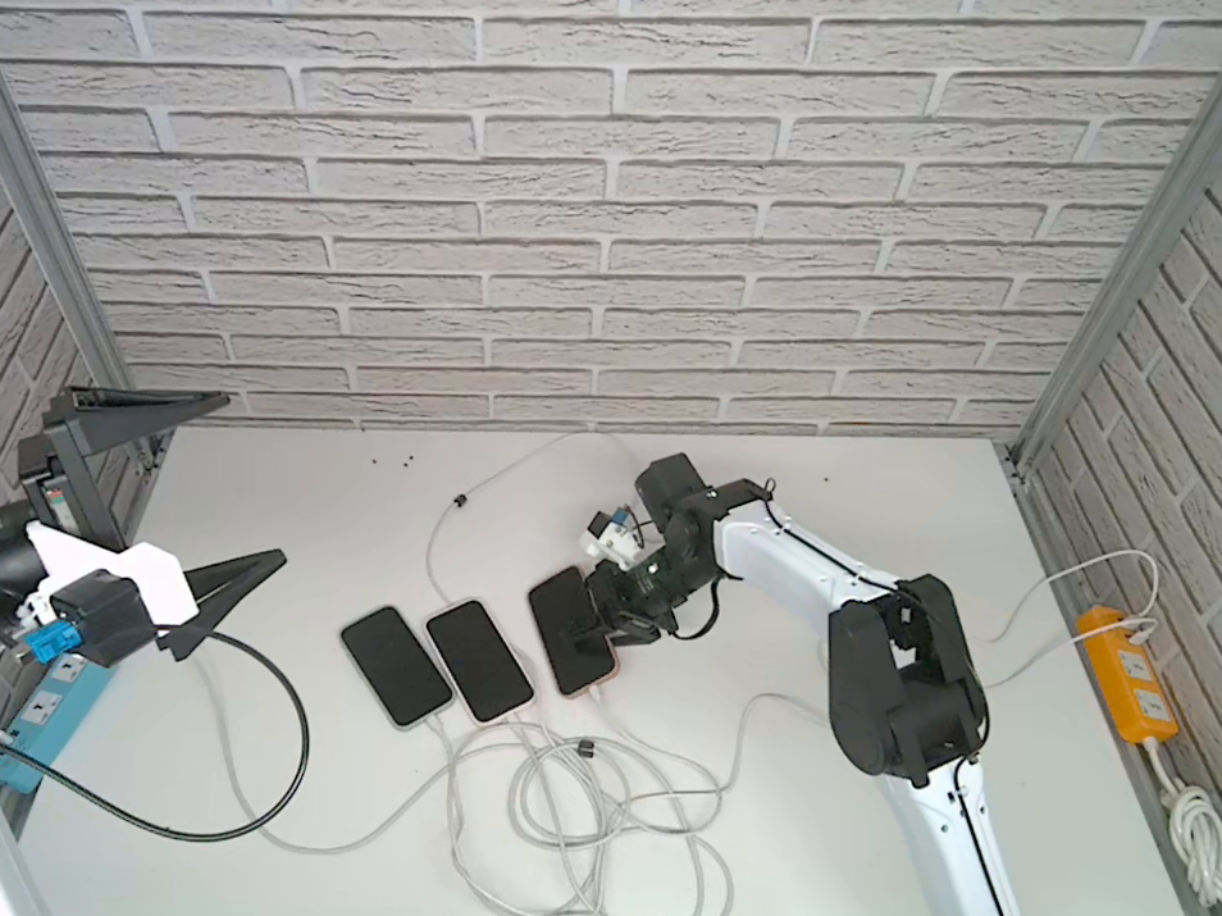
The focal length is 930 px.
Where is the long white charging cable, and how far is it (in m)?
(629, 841), 0.888 m
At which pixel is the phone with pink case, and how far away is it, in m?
(472, 648), 1.018 m
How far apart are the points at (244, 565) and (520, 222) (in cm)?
62.9
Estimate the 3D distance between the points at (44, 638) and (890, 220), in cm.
94.5
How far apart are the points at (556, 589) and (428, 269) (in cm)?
39.4
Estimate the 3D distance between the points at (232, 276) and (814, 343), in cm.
69.6
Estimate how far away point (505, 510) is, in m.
1.18
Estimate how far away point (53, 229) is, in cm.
99.4
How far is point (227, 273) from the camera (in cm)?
106.3
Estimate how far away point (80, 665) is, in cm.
96.9
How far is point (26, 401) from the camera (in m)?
0.99
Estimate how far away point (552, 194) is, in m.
0.98
